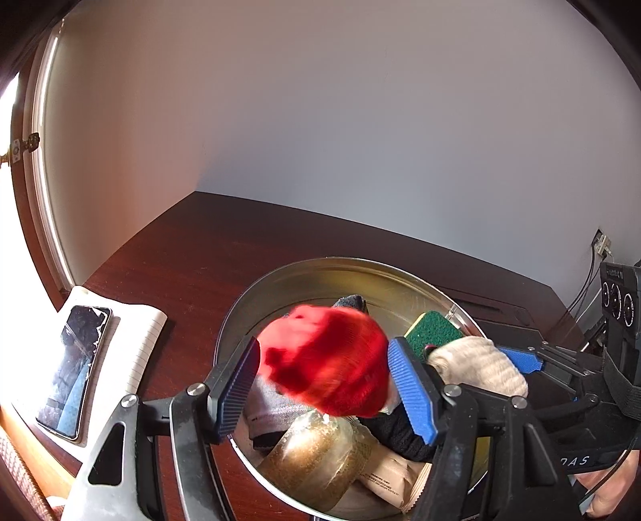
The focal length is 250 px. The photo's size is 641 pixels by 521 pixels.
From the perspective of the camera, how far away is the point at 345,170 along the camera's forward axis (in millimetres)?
404

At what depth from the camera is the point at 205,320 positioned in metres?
0.20

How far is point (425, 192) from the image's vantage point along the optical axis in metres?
0.42

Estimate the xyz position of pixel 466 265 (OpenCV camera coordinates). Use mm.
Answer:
(294, -18, 443)

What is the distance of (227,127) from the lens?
36.0 centimetres

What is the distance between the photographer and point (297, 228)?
38.5 centimetres

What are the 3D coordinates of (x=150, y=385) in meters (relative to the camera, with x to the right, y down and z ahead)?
(-0.128, 0.083, 0.136)

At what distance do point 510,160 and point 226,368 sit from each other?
566mm

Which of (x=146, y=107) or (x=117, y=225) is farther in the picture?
(x=117, y=225)

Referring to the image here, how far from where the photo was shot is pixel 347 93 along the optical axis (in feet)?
1.06

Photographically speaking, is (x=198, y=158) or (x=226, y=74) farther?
(x=198, y=158)

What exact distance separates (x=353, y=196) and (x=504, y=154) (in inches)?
13.04

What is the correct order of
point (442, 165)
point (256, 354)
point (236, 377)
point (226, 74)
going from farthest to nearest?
point (442, 165) → point (226, 74) → point (256, 354) → point (236, 377)

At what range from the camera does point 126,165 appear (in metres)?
0.39

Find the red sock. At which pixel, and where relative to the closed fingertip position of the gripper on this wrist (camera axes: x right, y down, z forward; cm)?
(324, 356), offset (0.1, -0.2, -3.6)

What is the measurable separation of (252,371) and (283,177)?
1.275 ft

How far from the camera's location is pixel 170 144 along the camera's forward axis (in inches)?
14.50

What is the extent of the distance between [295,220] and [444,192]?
0.28 m
